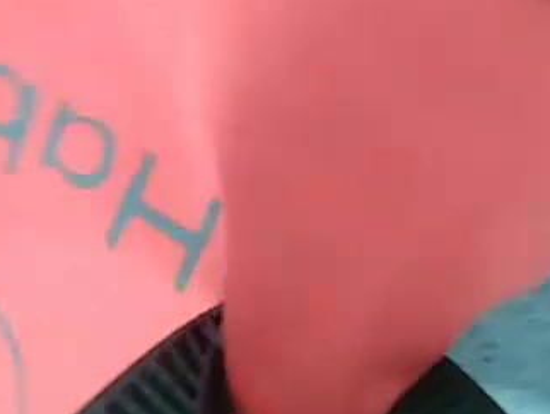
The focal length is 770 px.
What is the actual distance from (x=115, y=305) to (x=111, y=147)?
0.03 meters

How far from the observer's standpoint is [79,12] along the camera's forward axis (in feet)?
0.46

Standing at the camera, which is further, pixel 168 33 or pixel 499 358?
pixel 499 358

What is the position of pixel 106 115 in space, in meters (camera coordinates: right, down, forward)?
(-0.031, -0.017, 0.148)

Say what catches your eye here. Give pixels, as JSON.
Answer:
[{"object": "red shirt", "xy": [303, 134]}]

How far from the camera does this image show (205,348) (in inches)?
4.72

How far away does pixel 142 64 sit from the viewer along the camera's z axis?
0.14 m

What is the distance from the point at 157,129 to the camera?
0.15m

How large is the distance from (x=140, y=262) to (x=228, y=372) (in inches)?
1.60

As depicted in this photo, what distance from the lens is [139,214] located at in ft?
0.50

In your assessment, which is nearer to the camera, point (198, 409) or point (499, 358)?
point (198, 409)

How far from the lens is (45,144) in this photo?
153 millimetres

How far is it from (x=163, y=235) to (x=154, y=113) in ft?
0.08

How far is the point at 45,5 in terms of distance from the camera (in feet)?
0.46

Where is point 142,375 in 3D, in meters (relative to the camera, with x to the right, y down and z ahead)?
(-0.018, 0.024, 0.111)

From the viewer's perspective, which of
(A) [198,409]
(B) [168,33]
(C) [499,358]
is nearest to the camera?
(A) [198,409]

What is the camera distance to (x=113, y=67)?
0.472 feet

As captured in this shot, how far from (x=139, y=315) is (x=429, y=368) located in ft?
0.22
